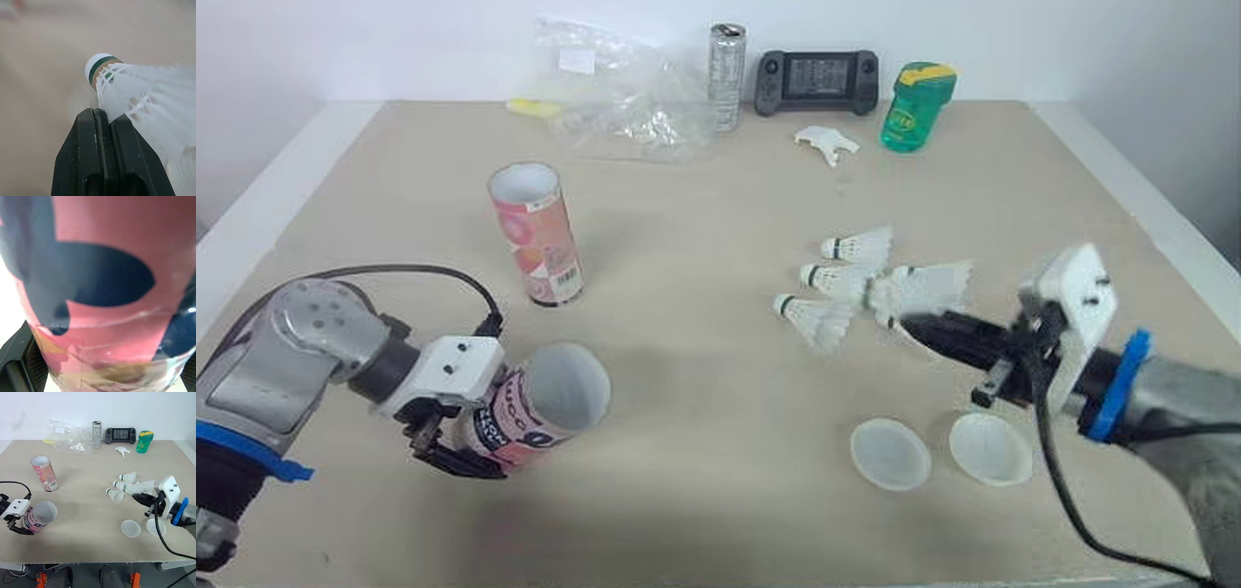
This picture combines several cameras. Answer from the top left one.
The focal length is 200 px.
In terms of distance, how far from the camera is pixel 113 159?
0.210 feet

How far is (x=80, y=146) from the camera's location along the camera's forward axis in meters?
0.06

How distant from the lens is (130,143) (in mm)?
66

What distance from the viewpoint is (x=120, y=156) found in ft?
0.20

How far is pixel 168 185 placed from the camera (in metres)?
0.06

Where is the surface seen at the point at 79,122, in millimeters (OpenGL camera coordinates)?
(-7, -9, -73)

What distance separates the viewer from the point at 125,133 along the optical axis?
0.07 meters

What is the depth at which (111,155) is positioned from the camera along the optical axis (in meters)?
0.07

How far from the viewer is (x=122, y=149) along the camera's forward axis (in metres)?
0.06

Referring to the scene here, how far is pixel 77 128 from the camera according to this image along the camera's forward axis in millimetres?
70
